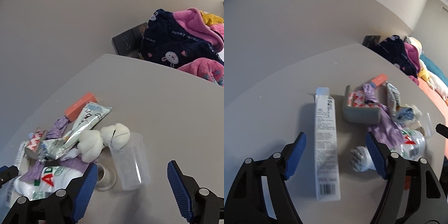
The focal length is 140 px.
What's the length of the vector from the foil pouch near (x=85, y=124) to the point at (x=84, y=50)? No need to be exact. Reply in plain English.
Estimated: 28 centimetres.
I need to know which is nearer the camera, the foil pouch near (x=85, y=124) or the point at (x=123, y=179). Reply in plain English.
the point at (x=123, y=179)
Of the two, the point at (x=84, y=50) and the point at (x=177, y=109), which one is farther back? Reply in plain English.
Probably the point at (x=84, y=50).
Is the point at (x=84, y=59) farther from the camera than the point at (x=30, y=149), or is it the other way around? Reply in plain English.
That's the point at (x=84, y=59).
How far apart are the point at (x=84, y=59) and the point at (x=123, y=179) in real space, point to point? No need to be exact. Reply in plain English.
About 37 centimetres.
